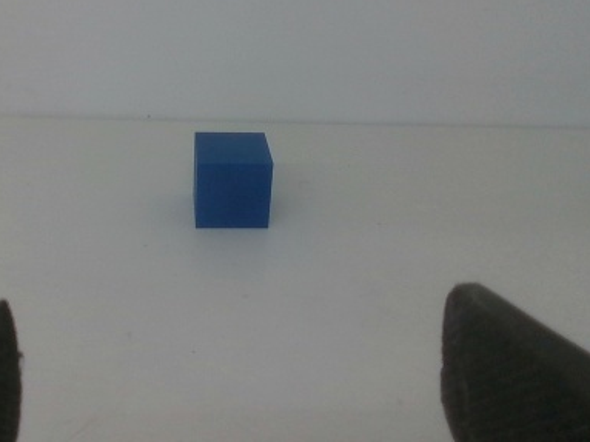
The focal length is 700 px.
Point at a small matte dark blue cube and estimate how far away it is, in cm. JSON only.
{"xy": [233, 159], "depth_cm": 47.1}
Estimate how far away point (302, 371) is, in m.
0.366
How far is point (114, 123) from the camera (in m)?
0.650
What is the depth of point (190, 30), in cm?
61.4
